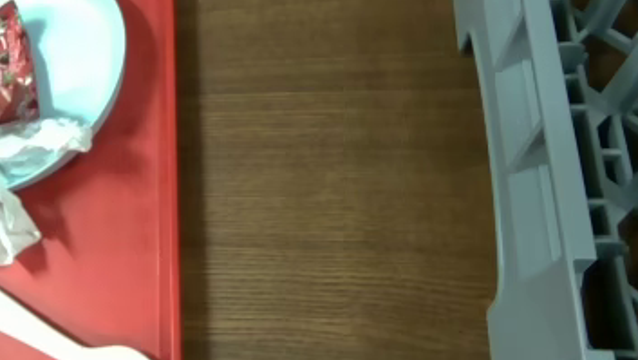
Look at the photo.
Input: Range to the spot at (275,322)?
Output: I'd say 30.5 cm.
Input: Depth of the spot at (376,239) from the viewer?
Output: 32.0 cm or so.
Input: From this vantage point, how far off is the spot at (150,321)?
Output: Estimated at 30.5 cm.
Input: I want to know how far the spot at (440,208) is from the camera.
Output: I'd estimate 32.4 cm.
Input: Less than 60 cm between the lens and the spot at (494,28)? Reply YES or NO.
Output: YES
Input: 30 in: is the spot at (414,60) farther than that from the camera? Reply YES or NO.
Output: NO
